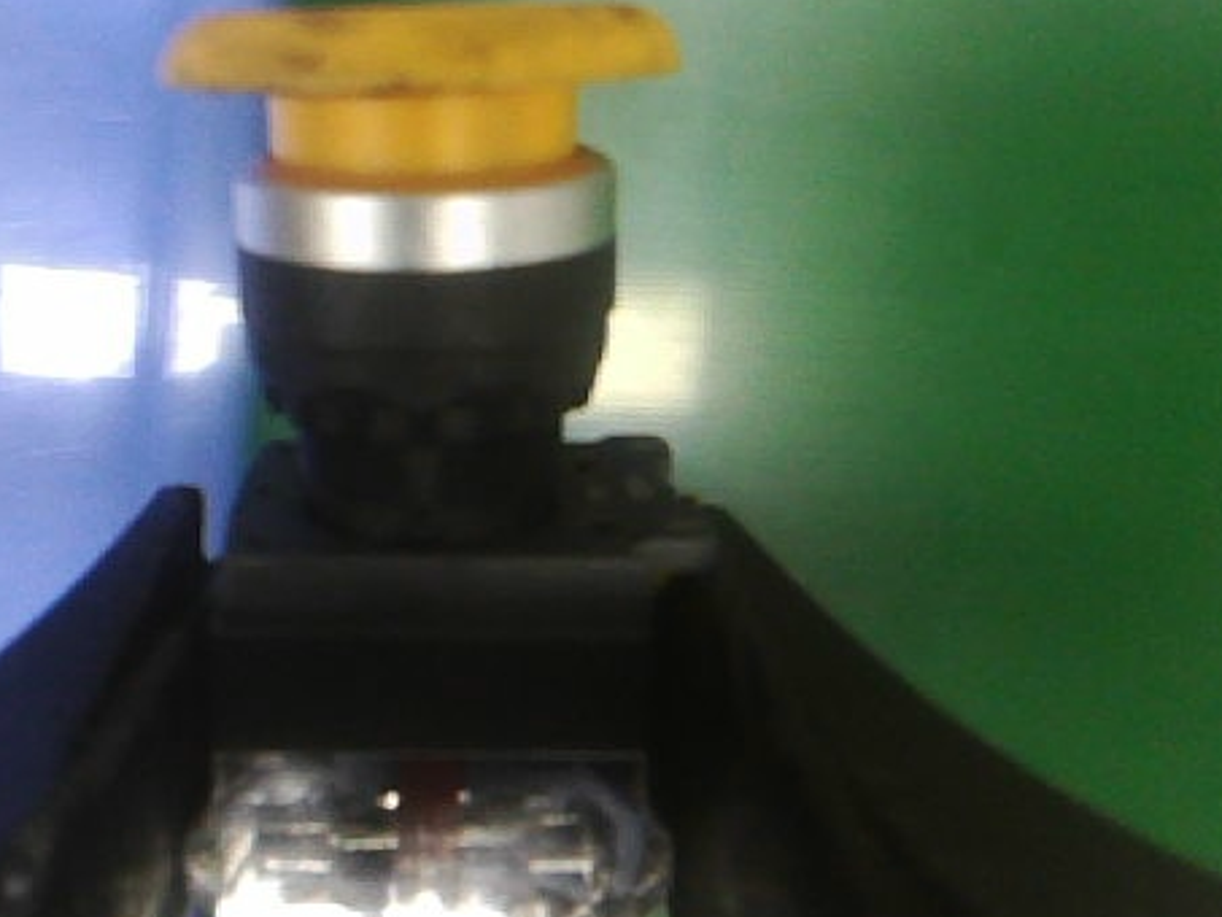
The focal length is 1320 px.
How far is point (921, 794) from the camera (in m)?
0.077
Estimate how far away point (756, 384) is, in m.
0.197
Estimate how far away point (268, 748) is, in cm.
10.1
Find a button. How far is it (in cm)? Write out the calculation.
Pixel: (422, 246)
Edge pixels: (422, 6), (422, 546)
Size in the image = 546 − 6 = 540 px
Physical size ≈ 4.1 cm
Distance from the camera = focal length × physical size / size in the image = 1320 × 4.1 / 540 = 10.0 cm
